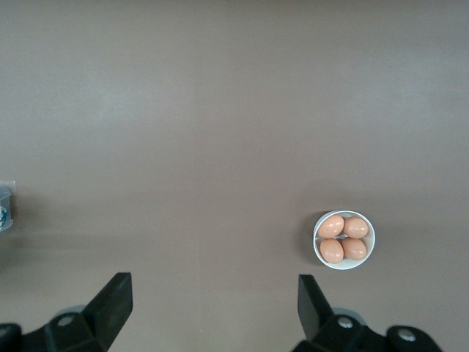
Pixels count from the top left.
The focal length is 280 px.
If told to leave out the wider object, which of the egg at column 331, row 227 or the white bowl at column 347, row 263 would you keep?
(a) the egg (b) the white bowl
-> (a) the egg
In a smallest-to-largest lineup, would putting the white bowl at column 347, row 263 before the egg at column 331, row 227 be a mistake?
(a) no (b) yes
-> (b) yes
